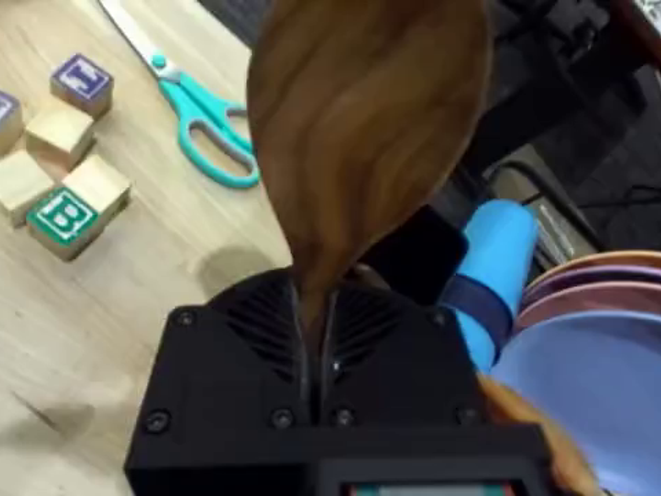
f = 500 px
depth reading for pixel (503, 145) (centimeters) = 153.7
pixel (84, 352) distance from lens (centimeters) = 30.4
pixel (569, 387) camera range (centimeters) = 38.0
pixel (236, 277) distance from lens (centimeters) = 36.5
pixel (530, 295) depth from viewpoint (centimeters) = 37.3
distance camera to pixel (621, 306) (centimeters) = 31.9
